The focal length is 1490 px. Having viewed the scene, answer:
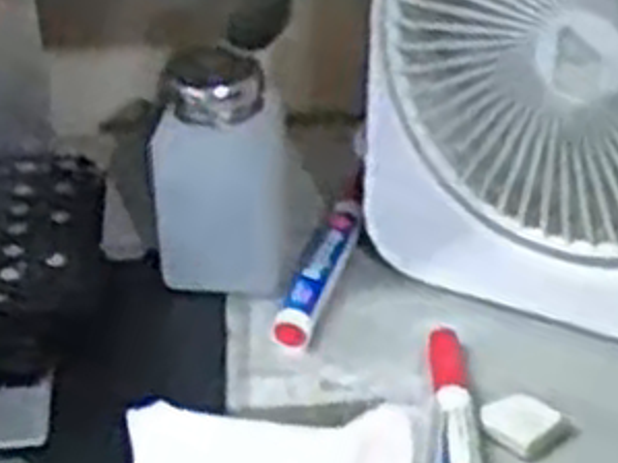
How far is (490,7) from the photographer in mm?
609

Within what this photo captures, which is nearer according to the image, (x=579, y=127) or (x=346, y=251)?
(x=579, y=127)

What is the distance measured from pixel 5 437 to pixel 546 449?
21.3cm

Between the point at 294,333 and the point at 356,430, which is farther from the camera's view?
the point at 294,333

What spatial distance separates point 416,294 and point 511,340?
0.050 meters

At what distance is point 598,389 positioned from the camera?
0.605 metres

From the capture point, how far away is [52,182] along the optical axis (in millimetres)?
687

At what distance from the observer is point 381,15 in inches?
24.89

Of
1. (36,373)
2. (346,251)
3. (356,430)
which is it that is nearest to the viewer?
(356,430)

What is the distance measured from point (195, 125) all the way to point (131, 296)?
0.262ft

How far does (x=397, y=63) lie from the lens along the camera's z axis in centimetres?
63.6

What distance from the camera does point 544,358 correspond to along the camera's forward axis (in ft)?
2.046

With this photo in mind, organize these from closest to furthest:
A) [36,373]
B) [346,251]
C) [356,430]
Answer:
[356,430]
[36,373]
[346,251]

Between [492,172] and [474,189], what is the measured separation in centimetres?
1.2

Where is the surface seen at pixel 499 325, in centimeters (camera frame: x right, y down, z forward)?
(8.2, 4.1, 64.3)

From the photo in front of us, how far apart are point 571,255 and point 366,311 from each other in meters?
0.093

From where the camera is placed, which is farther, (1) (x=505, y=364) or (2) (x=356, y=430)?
(1) (x=505, y=364)

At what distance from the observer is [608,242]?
0.609 metres

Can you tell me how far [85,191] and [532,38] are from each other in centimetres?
21.8

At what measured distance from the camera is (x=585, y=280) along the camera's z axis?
62.1 centimetres

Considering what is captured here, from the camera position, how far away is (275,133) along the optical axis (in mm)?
671

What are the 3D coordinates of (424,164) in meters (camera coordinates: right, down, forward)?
(0.050, -0.029, 0.648)

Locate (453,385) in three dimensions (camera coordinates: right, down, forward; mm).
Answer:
(58, 62, 595)
